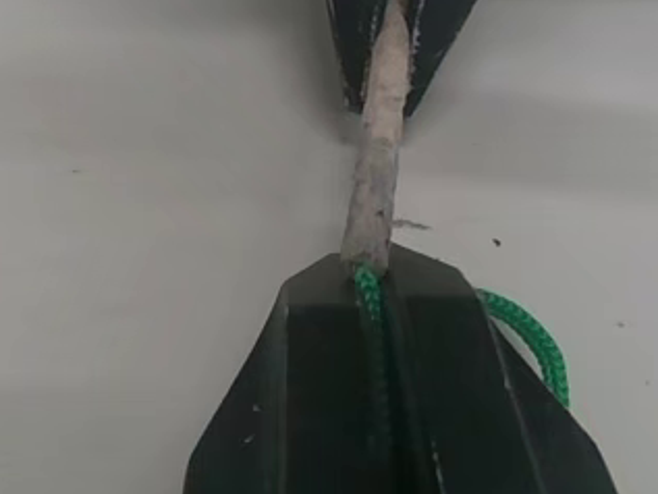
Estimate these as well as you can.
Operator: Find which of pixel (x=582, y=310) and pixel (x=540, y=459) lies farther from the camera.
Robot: Pixel (x=582, y=310)
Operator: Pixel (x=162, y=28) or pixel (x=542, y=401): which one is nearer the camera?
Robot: Pixel (x=542, y=401)
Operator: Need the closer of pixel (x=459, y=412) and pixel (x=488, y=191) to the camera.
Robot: Pixel (x=459, y=412)
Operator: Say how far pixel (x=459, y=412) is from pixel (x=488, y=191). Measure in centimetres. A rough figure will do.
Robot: About 6 centimeters
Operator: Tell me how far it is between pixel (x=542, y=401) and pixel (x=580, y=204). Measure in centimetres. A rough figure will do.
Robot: About 5 centimeters
